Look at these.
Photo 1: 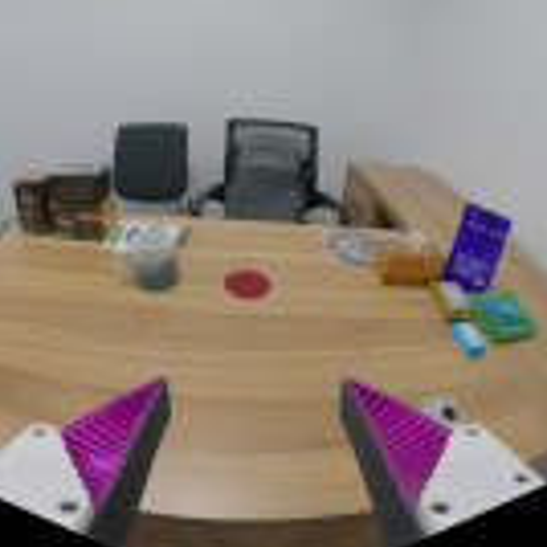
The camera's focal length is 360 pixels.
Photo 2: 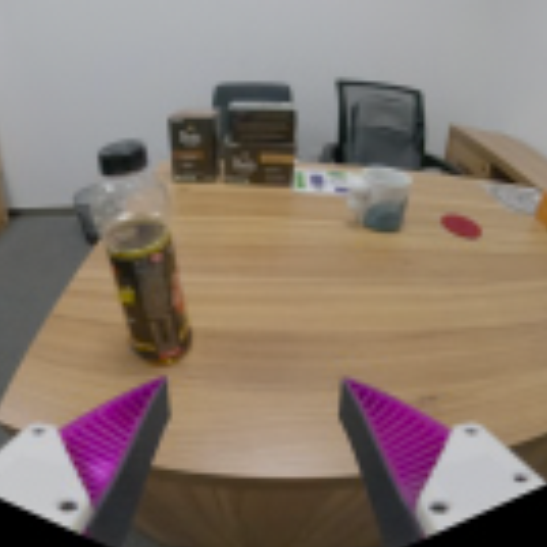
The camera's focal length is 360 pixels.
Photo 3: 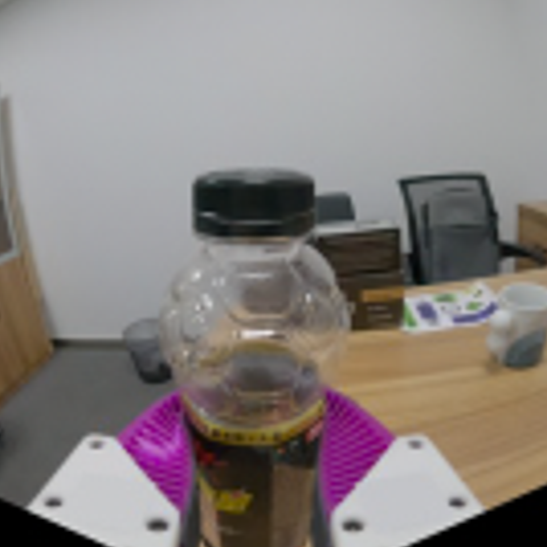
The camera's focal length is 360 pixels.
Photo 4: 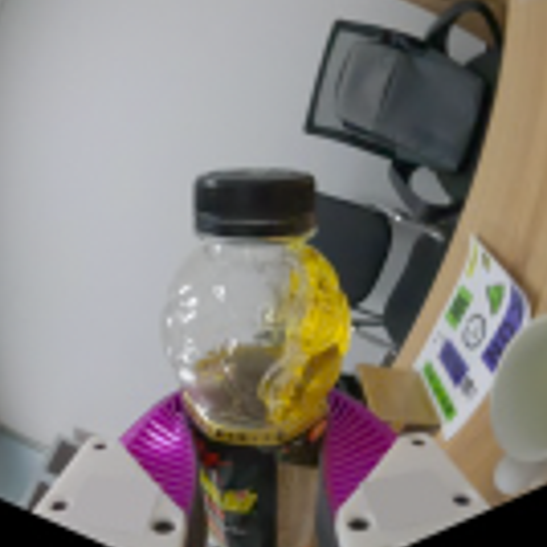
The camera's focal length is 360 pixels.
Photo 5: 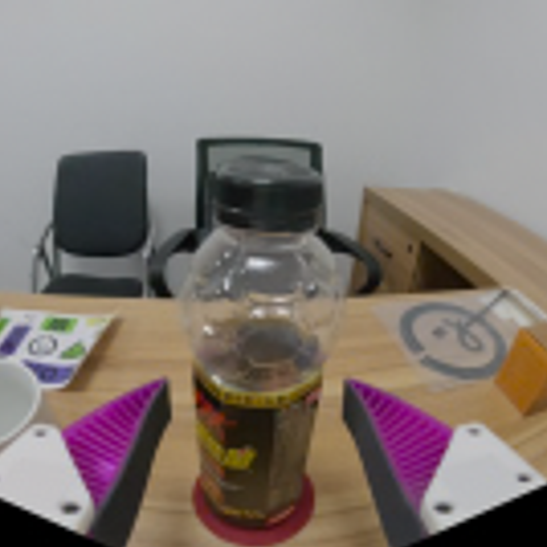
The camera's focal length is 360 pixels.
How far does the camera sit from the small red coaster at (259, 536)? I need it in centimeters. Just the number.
19.5
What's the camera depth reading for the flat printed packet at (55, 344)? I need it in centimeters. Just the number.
35.3
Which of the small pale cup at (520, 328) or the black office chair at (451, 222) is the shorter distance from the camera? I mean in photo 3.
small pale cup
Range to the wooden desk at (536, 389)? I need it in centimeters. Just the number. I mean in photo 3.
33.8
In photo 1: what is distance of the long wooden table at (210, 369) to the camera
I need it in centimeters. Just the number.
51.1
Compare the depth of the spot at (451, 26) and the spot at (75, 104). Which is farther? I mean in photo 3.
spot at (75, 104)
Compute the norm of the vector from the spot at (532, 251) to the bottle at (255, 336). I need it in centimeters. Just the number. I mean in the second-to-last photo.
32.0
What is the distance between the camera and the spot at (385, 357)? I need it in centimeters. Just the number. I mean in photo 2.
38.4
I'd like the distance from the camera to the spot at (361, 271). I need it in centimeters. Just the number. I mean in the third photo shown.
54.4
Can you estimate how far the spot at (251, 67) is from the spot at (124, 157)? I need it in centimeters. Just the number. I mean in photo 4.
66.2
